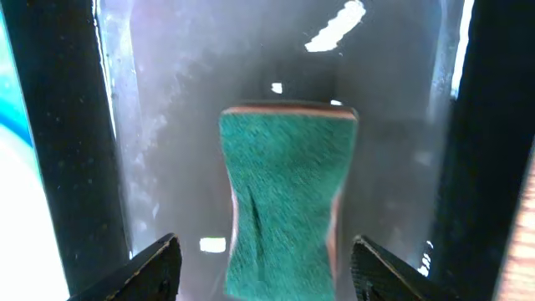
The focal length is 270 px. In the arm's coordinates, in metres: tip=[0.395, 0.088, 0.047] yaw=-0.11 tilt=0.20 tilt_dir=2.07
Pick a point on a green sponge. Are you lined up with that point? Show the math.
Green sponge: pixel (284, 184)
Going straight down, the gripper lands at: (271, 215)
Offset right in the picture ≈ 0.005 m
Offset up in the picture ≈ 0.015 m
Picture right, in the arm's axes = (cos(yaw), sin(yaw)) = (cos(-0.11), sin(-0.11)) = (0.994, -0.110)
Picture up, in the arm's axes = (-sin(yaw), cos(yaw)) = (0.110, 0.994)
Move = offset right · picture right + offset up · picture up = 0.005 · (0.994, -0.110) + 0.015 · (0.110, 0.994) = (0.007, 0.014) m
New position = tip + move = (0.395, 0.088) + (0.007, 0.014) = (0.402, 0.102) m
Distance to move = √(0.007² + 0.014²) = 0.016 m
Lined up (within 0.02 m)? 0.016 < 0.02, so yes
